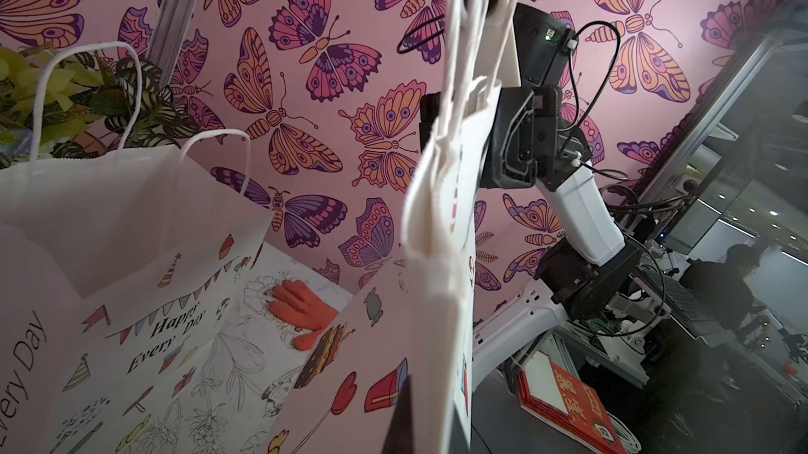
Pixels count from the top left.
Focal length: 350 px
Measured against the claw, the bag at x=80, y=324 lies left.
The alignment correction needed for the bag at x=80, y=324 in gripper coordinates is 22.1 cm left and 8.0 cm down.
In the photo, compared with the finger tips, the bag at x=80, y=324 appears higher.
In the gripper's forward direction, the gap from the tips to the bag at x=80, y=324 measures 10.3 cm.
